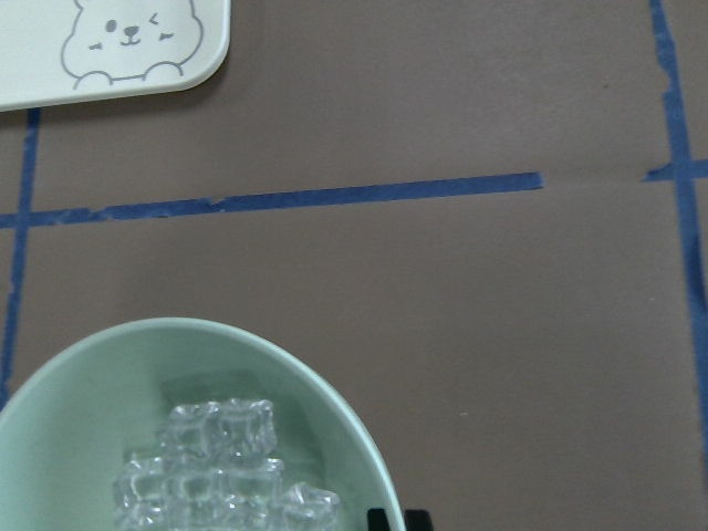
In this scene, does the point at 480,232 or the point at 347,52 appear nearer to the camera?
the point at 480,232

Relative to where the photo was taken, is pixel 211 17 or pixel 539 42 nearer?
pixel 539 42

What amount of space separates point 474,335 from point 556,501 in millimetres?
92

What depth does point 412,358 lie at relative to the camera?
284 millimetres

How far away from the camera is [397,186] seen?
0.991ft

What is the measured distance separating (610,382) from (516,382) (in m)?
0.047

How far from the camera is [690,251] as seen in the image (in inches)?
10.61

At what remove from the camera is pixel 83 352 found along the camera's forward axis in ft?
0.628

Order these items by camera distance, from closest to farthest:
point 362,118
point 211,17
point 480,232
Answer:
point 480,232, point 362,118, point 211,17

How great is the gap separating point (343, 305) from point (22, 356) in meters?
0.208

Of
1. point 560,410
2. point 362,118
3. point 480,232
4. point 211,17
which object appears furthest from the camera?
point 211,17

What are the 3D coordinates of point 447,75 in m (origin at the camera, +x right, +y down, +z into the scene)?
(0.056, -0.114, 0.309)

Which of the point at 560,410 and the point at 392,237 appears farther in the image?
the point at 392,237

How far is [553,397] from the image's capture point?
0.269 meters

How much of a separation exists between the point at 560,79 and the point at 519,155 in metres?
0.052

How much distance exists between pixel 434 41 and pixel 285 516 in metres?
0.273

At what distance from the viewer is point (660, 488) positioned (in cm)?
25.4

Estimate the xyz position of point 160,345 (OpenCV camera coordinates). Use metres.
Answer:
(-0.074, 0.031, 0.194)

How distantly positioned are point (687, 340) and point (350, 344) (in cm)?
17.7

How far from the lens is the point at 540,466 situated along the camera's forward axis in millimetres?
264

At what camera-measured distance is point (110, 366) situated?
0.628 feet

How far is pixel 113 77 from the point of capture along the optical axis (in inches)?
13.52

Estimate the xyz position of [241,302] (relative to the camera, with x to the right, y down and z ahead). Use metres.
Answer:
(-0.068, 0.023, 0.305)
